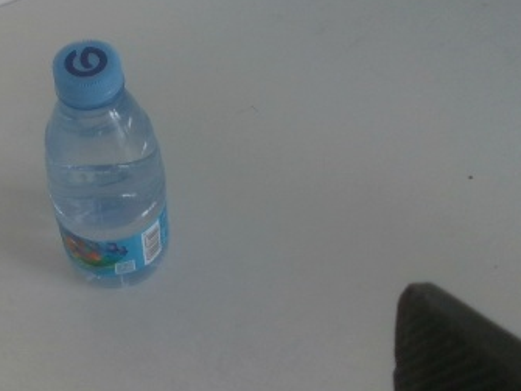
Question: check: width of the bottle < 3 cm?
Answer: No.

